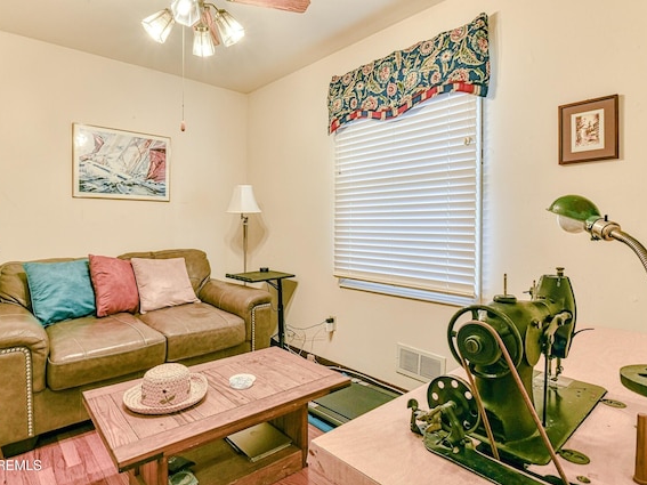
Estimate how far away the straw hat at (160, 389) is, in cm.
146.5
